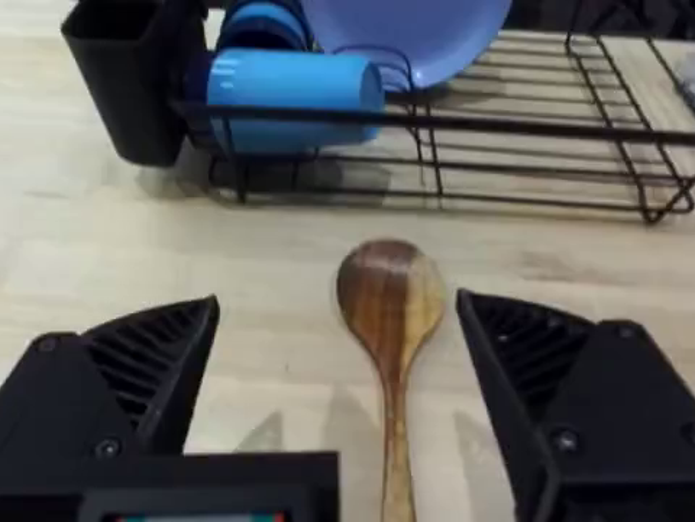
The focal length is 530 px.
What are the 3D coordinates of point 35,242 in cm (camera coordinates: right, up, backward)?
(-22.2, 1.3, -37.0)

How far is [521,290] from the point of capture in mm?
368

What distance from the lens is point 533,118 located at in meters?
0.502

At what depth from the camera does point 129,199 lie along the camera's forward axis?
0.402m

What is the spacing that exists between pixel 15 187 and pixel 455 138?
36.5 cm

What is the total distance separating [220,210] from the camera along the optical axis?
40.0cm

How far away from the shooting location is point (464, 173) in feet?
1.459

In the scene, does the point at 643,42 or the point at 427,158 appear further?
the point at 643,42

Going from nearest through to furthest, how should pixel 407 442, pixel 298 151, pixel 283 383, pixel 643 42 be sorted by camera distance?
pixel 407 442, pixel 283 383, pixel 298 151, pixel 643 42

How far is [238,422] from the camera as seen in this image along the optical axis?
0.975ft

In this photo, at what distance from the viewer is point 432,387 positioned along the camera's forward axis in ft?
1.045

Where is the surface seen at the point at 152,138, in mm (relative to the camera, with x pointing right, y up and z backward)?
(-132, 83, -354)

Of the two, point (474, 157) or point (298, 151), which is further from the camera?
point (474, 157)

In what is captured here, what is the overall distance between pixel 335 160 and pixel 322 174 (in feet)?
0.071

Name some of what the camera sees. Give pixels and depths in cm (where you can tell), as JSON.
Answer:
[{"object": "rack", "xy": [556, 138]}, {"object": "spoon", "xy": [390, 296], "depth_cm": 34.1}]

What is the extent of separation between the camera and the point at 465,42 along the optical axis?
0.470 m

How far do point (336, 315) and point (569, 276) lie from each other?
6.65 inches

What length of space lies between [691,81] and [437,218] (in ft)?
1.041
